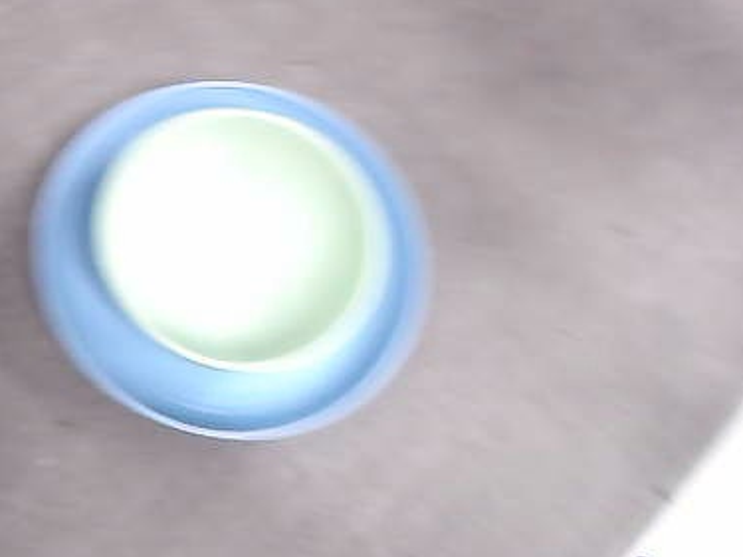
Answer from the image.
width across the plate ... 20.7 cm
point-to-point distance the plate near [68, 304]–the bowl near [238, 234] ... 10.3 cm
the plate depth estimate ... 45.4 cm
